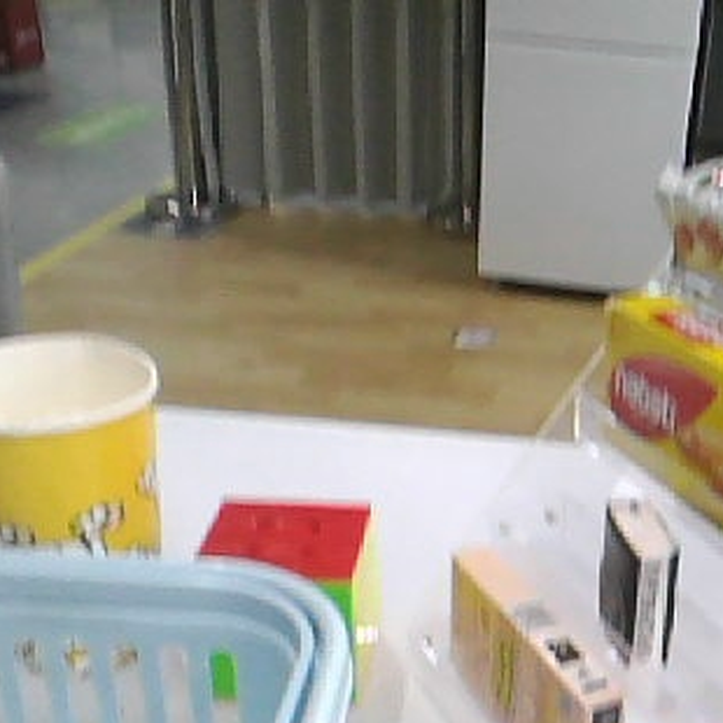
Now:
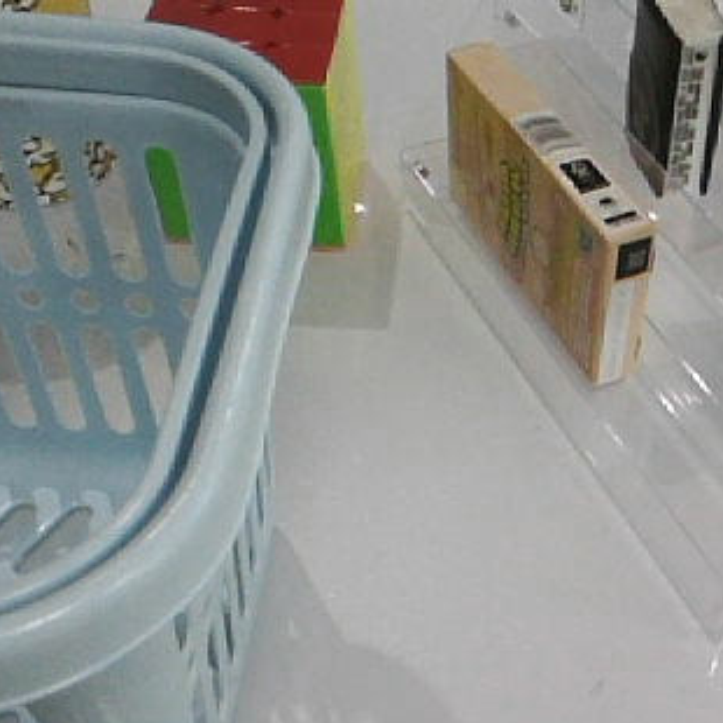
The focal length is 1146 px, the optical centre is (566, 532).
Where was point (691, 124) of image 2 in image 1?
[651, 616]
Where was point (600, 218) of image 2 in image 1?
[578, 687]
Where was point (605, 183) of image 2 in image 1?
[581, 656]
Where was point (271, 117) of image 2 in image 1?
[318, 634]
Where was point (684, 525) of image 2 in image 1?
out of view
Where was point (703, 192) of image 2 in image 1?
[663, 663]
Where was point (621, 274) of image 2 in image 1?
out of view
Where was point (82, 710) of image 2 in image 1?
out of view
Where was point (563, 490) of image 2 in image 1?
out of view
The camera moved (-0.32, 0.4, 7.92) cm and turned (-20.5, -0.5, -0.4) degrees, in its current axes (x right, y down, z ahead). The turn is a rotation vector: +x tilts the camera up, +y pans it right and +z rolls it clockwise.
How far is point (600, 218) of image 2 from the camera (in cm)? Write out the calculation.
In image 1: (578, 687)
Lens distortion: small
Corrected for the turn = (578, 687) rotated by (20.5, 0.5, 0.4) degrees = (589, 272)
Parallax in y = 272 − 218 = 54 px
Pixels from centre = 272 − 532 = -260 px
Depth = (focal length × move down − pixels from centre × move ahead) ÷ parallax = (1146 × 0.4 − (-260) × 7.92) ÷ 54 = (458.4 − (-2059.2)) ÷ 54 = 2517.6 ÷ 54 = 46.6 cm
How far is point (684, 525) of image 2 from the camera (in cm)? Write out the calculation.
In image 1: out of view, so can't triangulate
Estimated depth ≈ 48.8 cm
